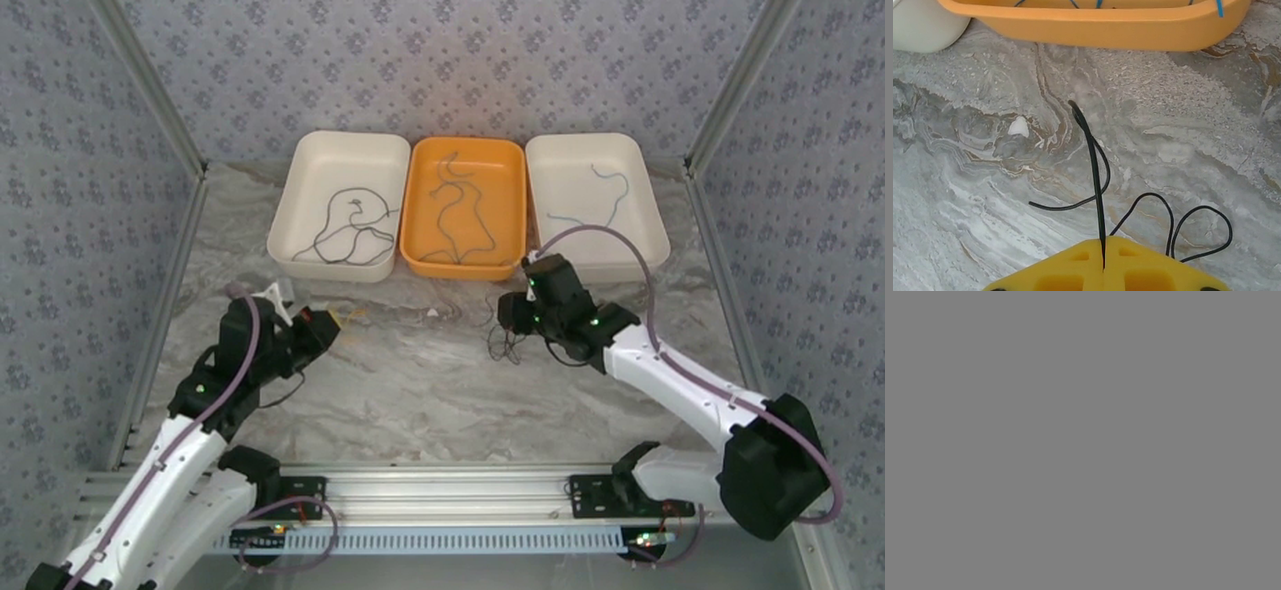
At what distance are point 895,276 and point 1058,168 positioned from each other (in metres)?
0.185

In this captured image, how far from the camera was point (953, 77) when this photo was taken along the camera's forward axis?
314 mm

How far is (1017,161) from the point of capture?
0.264m

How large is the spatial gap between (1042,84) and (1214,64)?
14.0 cm

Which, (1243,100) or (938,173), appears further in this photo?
(938,173)

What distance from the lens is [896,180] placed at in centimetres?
31.4

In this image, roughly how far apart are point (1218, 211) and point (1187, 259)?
0.120 feet

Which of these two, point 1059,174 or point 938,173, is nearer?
point 1059,174

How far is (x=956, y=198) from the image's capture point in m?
0.281

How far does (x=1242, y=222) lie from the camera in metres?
0.192

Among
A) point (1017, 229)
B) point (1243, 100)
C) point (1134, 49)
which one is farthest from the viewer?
point (1017, 229)

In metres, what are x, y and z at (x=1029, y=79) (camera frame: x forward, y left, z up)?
(0.278, 0.051, 0.059)

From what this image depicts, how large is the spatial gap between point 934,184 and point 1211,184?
0.790ft

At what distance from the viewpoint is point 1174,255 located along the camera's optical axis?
203 mm

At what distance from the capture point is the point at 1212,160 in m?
0.206

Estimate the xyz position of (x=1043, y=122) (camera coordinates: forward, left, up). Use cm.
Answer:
(26.3, 3.6, 2.0)

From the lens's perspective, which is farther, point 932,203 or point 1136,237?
point 932,203

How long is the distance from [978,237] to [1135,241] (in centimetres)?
13.2

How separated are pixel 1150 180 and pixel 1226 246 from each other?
0.063 m

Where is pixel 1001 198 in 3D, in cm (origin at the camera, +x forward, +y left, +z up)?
(26.3, 7.0, -4.3)

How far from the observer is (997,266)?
0.825 feet

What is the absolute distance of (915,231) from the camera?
11.44 inches

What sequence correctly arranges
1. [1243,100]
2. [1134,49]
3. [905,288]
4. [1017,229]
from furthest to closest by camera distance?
[905,288] → [1017,229] → [1134,49] → [1243,100]
